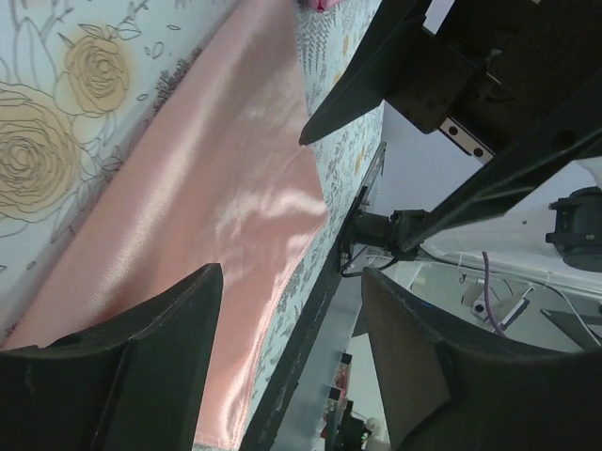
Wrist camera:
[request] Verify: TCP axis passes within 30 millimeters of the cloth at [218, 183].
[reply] no
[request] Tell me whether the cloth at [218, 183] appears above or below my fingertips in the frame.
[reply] above
